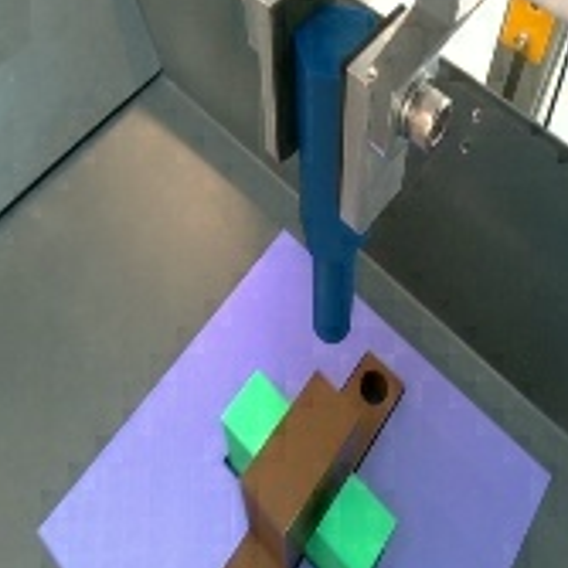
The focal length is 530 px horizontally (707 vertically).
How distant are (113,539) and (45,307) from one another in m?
0.192

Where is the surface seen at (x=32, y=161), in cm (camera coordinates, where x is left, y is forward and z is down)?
(23.8, 50.7, -8.7)

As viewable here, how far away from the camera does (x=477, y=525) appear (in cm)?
32.5

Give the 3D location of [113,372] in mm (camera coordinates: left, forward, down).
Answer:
(136, 431, 53)

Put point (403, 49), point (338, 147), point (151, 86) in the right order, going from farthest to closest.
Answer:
point (151, 86) → point (338, 147) → point (403, 49)

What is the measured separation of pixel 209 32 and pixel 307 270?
0.213 meters

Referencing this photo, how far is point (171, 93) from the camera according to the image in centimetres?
56.0

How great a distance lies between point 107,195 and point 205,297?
131 millimetres

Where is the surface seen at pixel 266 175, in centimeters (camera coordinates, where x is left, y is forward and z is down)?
(1.6, 51.3, -7.9)

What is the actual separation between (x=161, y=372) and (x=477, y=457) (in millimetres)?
243

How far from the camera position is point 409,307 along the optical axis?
452 mm

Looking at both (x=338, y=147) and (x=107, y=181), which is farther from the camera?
(x=107, y=181)

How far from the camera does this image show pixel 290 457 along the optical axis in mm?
264

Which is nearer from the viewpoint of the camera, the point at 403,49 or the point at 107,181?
the point at 403,49

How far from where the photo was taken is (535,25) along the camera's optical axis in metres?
0.352

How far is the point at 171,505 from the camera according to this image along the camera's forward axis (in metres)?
0.335

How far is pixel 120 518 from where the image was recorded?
1.088ft

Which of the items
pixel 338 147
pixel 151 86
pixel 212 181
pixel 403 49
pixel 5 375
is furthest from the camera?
pixel 151 86

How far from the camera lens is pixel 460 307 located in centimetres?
42.7

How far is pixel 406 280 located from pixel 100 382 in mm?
260

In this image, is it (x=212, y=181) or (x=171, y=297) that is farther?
(x=212, y=181)

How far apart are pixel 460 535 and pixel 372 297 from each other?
17.4 cm

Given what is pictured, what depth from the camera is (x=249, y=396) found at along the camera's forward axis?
0.998ft
